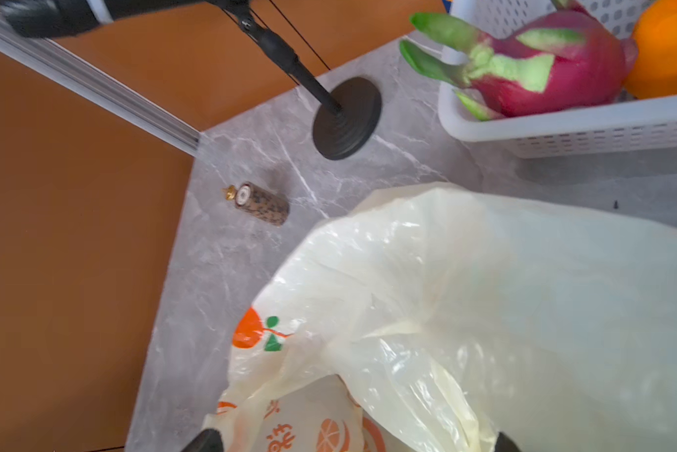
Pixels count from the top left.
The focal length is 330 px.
> For someone behind the camera facing the same way, is the dragon fruit at column 554, row 71 on their right-hand side?
yes
> In the camera's view, shifting the gripper which way, right or left, would widen the sideways gap to the dragon fruit at column 554, row 71?
left
